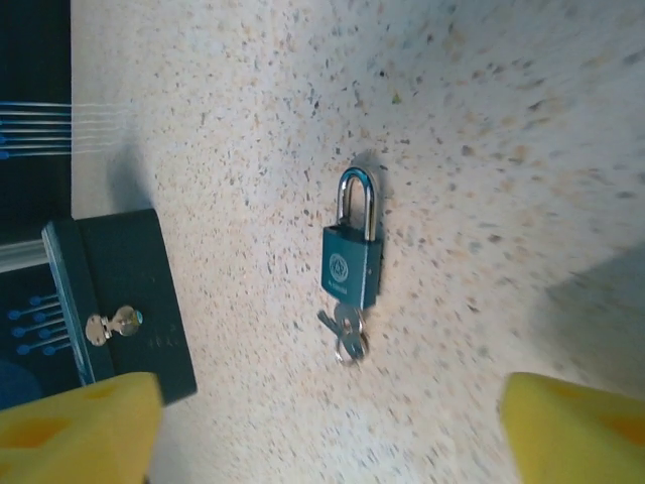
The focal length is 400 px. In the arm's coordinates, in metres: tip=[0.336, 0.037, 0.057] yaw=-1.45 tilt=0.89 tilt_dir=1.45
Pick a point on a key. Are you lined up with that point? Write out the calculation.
Key: pixel (345, 333)
Where the gripper would land if lowered vertically: (447, 329)
Gap right in the image ≈ -0.047 m
Gap up in the image ≈ -0.020 m
Image right, in the arm's axes = (cos(yaw), sin(yaw)) = (cos(-1.45), sin(-1.45)) = (0.121, -0.993)
Image up, in the arm's axes = (-sin(yaw), cos(yaw)) = (0.993, 0.121)
Move = gap right × image right + gap up × image up = -0.047 × (0.121, -0.993) + (-0.020) × (0.993, 0.121) = (-0.026, 0.044) m
Target = tip + move = (0.336, 0.037) + (-0.026, 0.044) = (0.310, 0.081) m
Distance to move = √((-0.026)² + 0.044²) = 0.051 m
Lined up (within 0.02 m)? 0.051 ≥ 0.02, so no
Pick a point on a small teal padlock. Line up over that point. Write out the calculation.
Small teal padlock: pixel (351, 263)
Where the gripper would land if lowered vertically: (447, 329)
Gap right in the image ≈ -0.032 m
Gap up in the image ≈ 0.016 m
Image right, in the arm's axes = (cos(yaw), sin(yaw)) = (cos(-1.45), sin(-1.45)) = (0.121, -0.993)
Image up, in the arm's axes = (-sin(yaw), cos(yaw)) = (0.993, 0.121)
Move = gap right × image right + gap up × image up = -0.032 × (0.121, -0.993) + 0.016 × (0.993, 0.121) = (0.012, 0.034) m
Target = tip + move = (0.336, 0.037) + (0.012, 0.034) = (0.348, 0.071) m
Distance to move = √(0.012² + 0.034²) = 0.036 m
Lined up to begin with (within 0.02 m)? 0.036 ≥ 0.02, so no
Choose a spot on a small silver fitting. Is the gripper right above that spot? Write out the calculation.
Small silver fitting: pixel (110, 325)
Where the gripper would land if lowered vertically: (447, 329)
Gap right in the image ≈ -0.255 m
Gap up in the image ≈ -0.080 m
Image right, in the arm's axes = (cos(yaw), sin(yaw)) = (cos(-1.45), sin(-1.45)) = (0.121, -0.993)
Image up, in the arm's axes = (-sin(yaw), cos(yaw)) = (0.993, 0.121)
Move = gap right × image right + gap up × image up = -0.255 × (0.121, -0.993) + (-0.080) × (0.993, 0.121) = (-0.110, 0.244) m
Target = tip + move = (0.336, 0.037) + (-0.110, 0.244) = (0.226, 0.281) m
Distance to move = √((-0.110)² + 0.244²) = 0.268 m
Lined up (within 0.02 m)? 0.268 ≥ 0.02, so no
